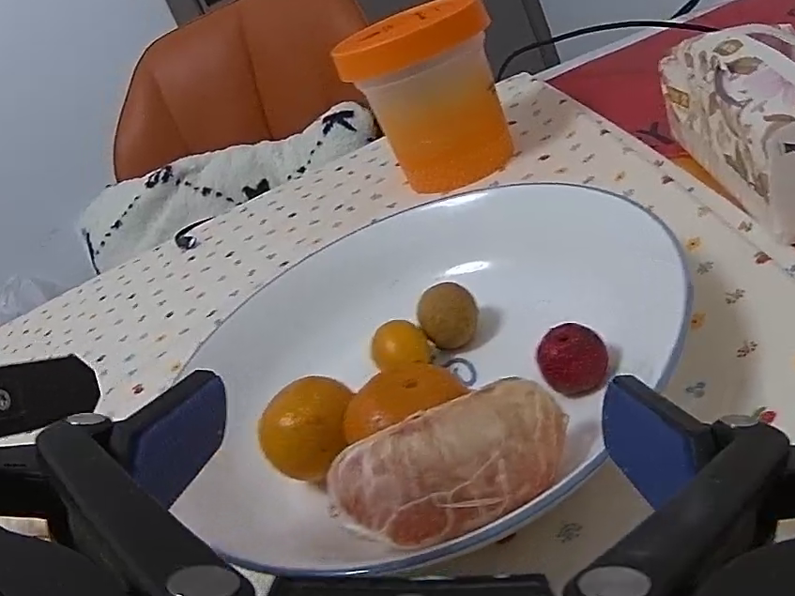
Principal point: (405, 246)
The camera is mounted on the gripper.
Identify the orange-lidded plastic jar and give its position relative to the camera as x, y, z in centimetres, using the axes x forward, y right, z up. [40.0, 0.4, 8.6]
